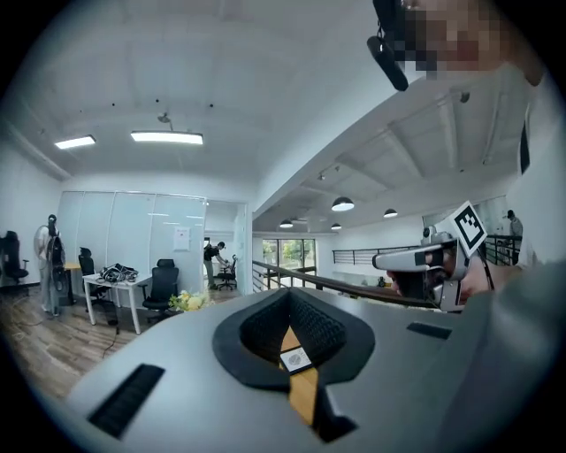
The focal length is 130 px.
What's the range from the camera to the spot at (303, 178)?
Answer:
around 67 in
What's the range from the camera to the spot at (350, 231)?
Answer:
around 276 in
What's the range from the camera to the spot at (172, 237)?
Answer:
around 86 in
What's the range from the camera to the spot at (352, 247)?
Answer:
around 270 in
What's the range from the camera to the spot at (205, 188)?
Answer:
around 105 in
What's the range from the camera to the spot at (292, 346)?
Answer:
around 22 in
